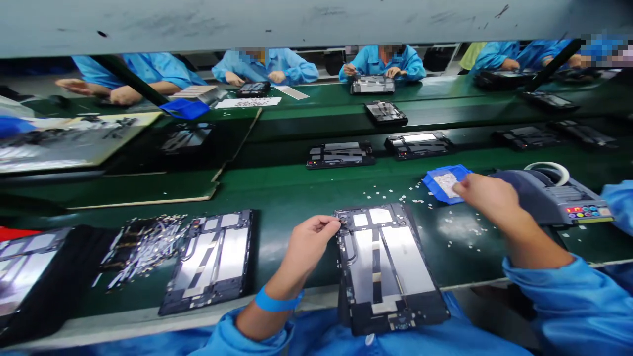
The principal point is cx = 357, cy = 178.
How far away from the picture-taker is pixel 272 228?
43.7 centimetres

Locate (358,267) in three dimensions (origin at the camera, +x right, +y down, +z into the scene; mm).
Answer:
(1, 213, 283)

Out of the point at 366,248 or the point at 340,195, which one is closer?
the point at 366,248

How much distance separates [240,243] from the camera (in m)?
0.384

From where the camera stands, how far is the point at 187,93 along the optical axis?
0.813 meters

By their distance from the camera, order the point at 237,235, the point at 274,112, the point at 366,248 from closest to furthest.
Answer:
1. the point at 366,248
2. the point at 237,235
3. the point at 274,112

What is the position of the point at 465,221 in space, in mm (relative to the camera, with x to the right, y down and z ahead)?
(306, 161, 444)

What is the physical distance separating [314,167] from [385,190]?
0.266 meters

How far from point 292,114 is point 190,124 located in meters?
0.408

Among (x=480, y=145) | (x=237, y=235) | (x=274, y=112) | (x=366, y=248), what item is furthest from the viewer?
(x=274, y=112)

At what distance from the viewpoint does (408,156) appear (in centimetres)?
58.3

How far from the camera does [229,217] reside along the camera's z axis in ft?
1.406

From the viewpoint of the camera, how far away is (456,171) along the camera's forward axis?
1.745 ft

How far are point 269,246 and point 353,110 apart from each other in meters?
0.853

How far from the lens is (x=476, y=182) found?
31.1 cm

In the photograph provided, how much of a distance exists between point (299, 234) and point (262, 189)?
1.066 feet

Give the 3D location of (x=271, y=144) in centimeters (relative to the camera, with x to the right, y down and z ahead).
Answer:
(-41.4, -21.6, 75.4)

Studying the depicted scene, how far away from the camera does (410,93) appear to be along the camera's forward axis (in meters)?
1.000

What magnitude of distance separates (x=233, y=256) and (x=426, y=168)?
64.9 centimetres

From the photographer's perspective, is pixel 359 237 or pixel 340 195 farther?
pixel 340 195

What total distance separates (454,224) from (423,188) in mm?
156

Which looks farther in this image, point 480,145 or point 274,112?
point 274,112

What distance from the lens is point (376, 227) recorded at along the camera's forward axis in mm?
328
